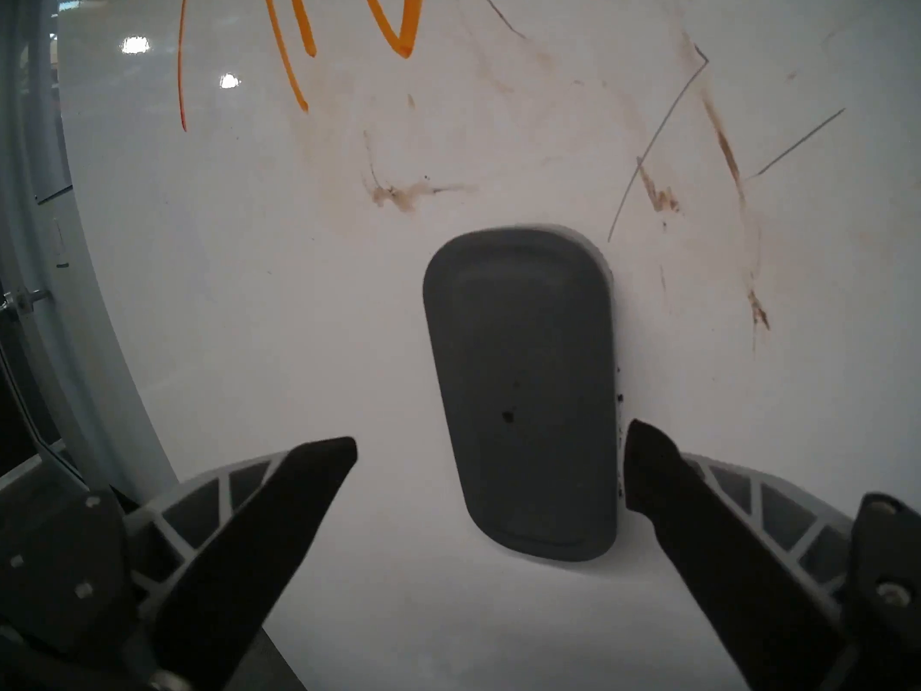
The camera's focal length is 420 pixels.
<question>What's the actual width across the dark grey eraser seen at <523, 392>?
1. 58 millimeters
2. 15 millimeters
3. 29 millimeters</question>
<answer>1.</answer>
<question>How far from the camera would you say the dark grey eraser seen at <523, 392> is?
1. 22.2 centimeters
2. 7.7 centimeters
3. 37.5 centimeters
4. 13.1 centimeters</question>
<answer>4.</answer>
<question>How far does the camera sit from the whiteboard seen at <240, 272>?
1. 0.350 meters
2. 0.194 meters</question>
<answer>2.</answer>
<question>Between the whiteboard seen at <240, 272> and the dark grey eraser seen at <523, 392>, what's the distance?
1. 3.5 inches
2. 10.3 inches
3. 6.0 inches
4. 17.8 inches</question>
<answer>3.</answer>
